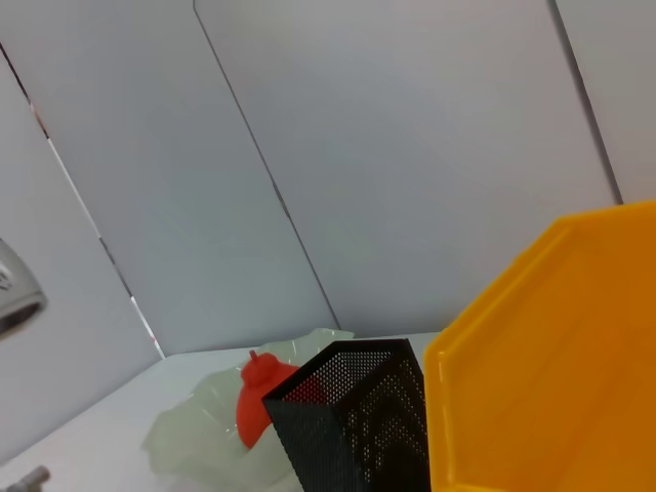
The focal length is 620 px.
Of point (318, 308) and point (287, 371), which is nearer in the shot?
point (287, 371)

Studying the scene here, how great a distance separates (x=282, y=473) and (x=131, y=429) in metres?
0.344

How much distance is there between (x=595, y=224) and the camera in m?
0.423

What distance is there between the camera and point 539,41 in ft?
1.663

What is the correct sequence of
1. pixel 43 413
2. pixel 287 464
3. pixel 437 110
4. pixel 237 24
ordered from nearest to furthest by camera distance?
1. pixel 287 464
2. pixel 437 110
3. pixel 237 24
4. pixel 43 413

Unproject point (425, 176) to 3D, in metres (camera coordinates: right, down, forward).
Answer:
(0.091, -0.071, 0.625)

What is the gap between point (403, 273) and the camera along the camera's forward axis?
69.7 centimetres

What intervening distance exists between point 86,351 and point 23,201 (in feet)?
0.810

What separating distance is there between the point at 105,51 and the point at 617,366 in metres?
0.727

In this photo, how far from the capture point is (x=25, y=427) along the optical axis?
90.1 cm

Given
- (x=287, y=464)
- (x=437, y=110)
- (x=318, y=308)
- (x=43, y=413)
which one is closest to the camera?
(x=287, y=464)

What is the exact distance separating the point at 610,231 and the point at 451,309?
27.5cm

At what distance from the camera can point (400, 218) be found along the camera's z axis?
0.666m

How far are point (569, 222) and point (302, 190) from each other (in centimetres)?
36.9

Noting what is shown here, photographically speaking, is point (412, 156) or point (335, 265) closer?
point (412, 156)

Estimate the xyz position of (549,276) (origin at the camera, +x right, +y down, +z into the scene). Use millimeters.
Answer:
(137, 18, 398)

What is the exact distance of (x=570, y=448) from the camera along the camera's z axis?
37.7cm

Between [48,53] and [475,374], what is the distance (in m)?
0.822

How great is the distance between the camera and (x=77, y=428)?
875 millimetres

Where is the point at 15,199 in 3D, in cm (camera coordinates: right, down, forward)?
(-47.5, -7.1, 93.2)

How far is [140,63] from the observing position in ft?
2.637

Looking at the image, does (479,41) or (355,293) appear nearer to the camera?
(479,41)

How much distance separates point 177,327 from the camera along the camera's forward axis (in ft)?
3.303
